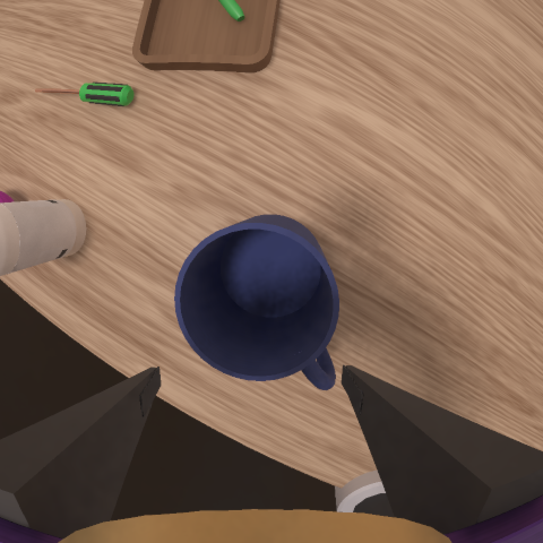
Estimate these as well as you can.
To reach the tray seen at x=205, y=35, the hand has to go left.
The left/right gap between the gripper fingers and the mug seen at x=260, y=301 measures 0.8 cm to the right.
The axial distance from the jaws to the bottle seen at x=6, y=238 is 5.5 cm.
The lateral offset of the bottle seen at x=6, y=238 from the gripper fingertips is 15.5 cm to the left.
The screwdriver seen at x=100, y=93 is located 23.9 cm from the end effector's fingertips.
Lining up the fingers on the surface at x=459, y=100 means moving them 16.3 cm to the right and 16.4 cm up.
Compared with the fingertips, the surface at x=442, y=353 sits off to the side by 16.2 cm to the right.
The lateral offset of the surface at x=436, y=354 from the gripper fingertips is 15.6 cm to the right.
